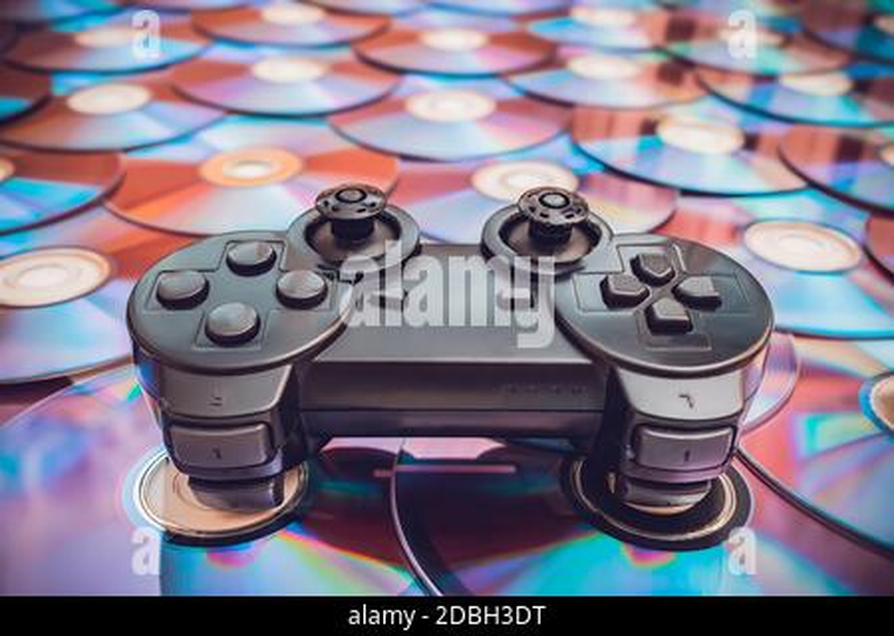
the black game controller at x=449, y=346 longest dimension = 166mm.
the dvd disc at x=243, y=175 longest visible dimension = 113mm.
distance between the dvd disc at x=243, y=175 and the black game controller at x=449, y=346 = 199mm.
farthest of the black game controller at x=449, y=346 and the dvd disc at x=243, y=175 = The dvd disc.
